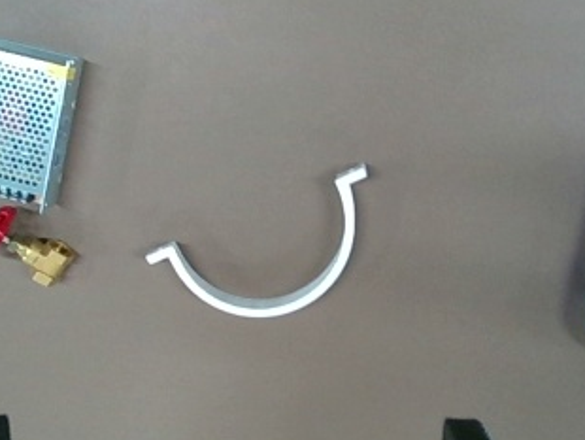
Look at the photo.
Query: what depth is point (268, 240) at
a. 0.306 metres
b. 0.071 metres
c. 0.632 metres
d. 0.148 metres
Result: c
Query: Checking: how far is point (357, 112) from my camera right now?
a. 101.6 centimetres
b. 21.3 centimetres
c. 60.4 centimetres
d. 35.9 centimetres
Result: c
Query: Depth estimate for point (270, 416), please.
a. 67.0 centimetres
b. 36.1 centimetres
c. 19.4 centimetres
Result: a
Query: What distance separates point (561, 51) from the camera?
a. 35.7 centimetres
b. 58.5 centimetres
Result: b
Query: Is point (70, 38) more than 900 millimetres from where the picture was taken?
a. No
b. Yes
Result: a
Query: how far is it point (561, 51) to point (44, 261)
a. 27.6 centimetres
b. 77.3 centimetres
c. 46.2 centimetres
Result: c
